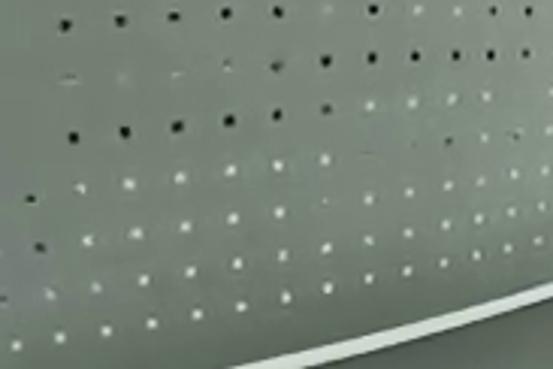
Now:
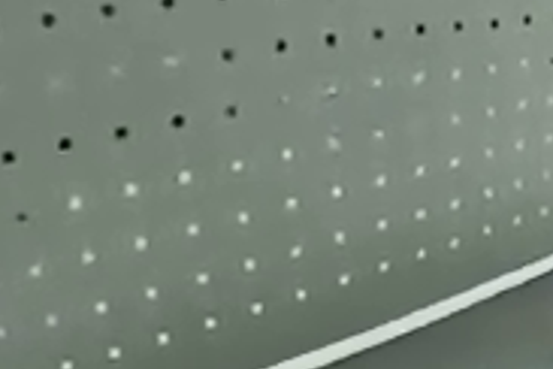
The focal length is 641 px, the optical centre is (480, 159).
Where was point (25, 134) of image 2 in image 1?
[89, 120]
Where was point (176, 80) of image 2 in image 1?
[229, 84]
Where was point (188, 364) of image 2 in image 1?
[217, 342]
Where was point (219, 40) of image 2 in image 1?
[269, 52]
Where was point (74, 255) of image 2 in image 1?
[123, 231]
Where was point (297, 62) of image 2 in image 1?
[340, 76]
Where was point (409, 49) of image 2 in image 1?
[444, 73]
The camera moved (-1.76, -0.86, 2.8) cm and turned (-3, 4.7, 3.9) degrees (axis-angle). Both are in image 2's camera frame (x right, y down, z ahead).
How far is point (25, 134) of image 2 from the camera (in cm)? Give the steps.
Same point in image 1: (89, 120)
Lens distortion: too large to triangulate
Estimated depth ≈ 21.0 cm
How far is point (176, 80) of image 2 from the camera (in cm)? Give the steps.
Same point in image 1: (229, 84)
Lens distortion: too large to triangulate
Estimated depth ≈ 24.9 cm
